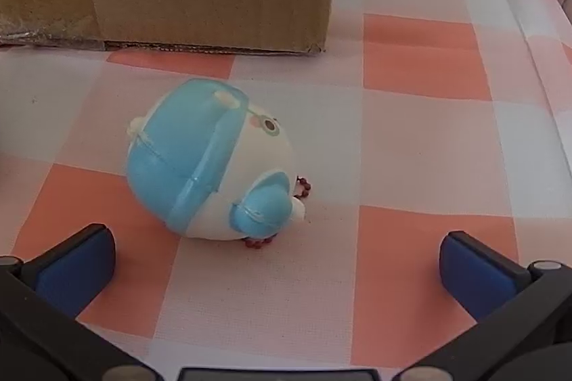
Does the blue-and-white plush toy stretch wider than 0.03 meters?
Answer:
Yes.
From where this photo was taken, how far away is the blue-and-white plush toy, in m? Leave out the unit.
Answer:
0.128
